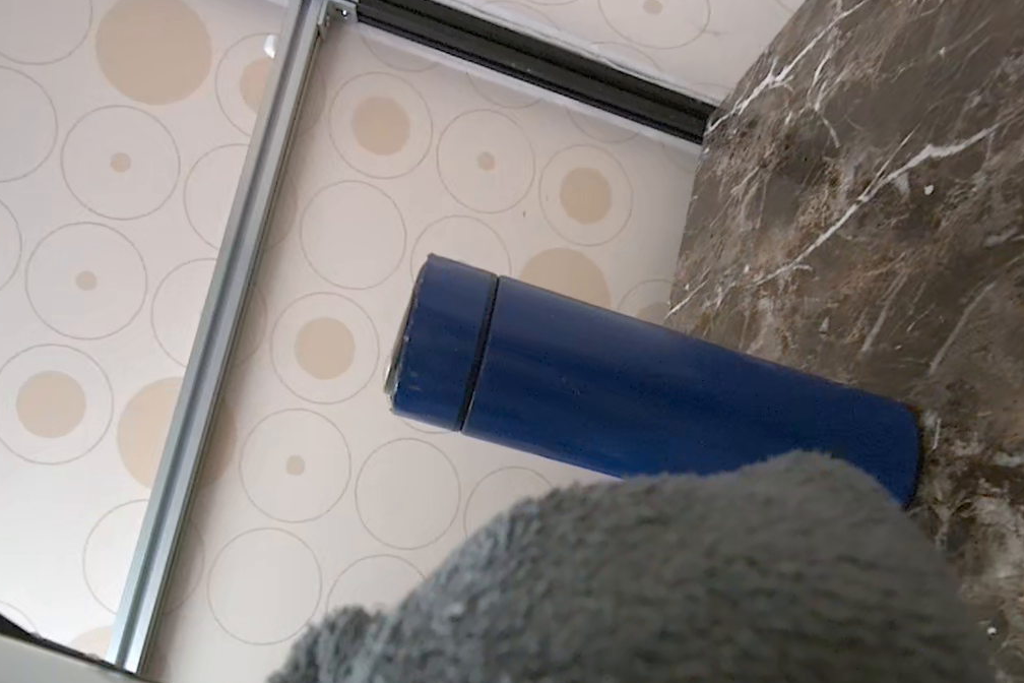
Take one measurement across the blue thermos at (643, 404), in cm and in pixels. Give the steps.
Real size: about 22.0 cm
Edges: (400, 330), (916, 487)
Apparent size = sqrt((916 - 400)^2 + (487 - 330)^2) = 539 px
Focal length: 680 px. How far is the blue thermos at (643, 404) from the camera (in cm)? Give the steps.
Depth = focal length * real size / apparent size = 680 * 22.0 / 539 = 27.8 cm
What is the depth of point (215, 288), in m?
0.64
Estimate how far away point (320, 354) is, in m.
0.68
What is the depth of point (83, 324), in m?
0.64
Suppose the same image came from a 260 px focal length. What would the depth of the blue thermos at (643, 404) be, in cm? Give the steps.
Depth = focal length * real size / apparent size = 260 * 22.0 / 539 = 10.6 cm
